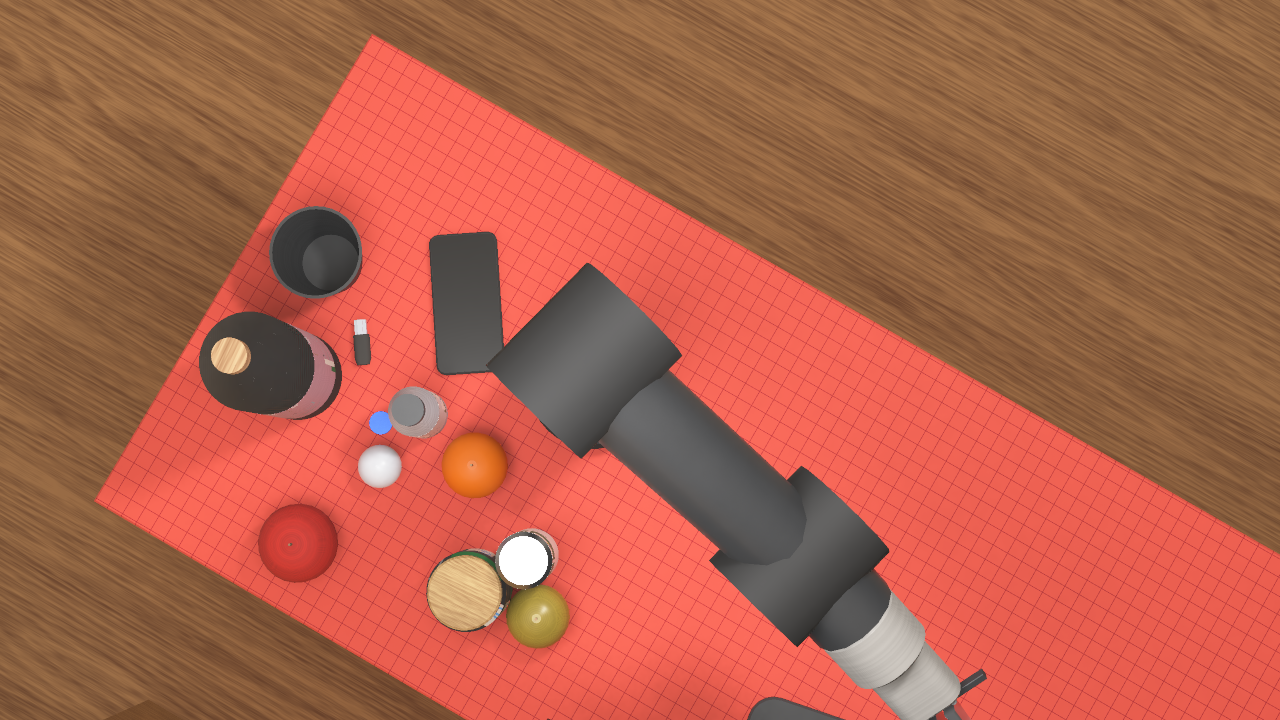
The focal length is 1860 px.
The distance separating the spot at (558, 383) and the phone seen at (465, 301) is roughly 2.0 feet.
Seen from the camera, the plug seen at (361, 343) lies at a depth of 6.1 feet.
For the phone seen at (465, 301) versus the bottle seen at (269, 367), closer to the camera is the bottle.
